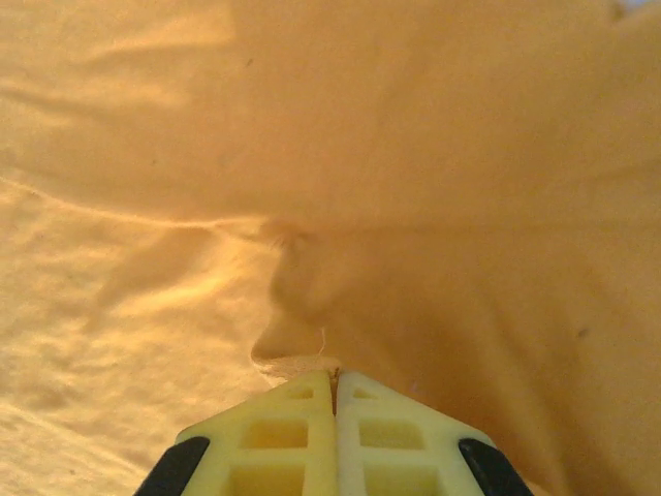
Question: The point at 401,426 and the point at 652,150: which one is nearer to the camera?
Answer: The point at 401,426.

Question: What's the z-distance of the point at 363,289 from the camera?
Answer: 0.143 m.

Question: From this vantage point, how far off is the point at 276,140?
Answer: 0.140 m.

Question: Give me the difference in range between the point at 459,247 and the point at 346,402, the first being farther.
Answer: 0.054 m.

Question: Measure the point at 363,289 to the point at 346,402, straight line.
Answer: 0.069 m.

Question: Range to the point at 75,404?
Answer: 0.211 m.

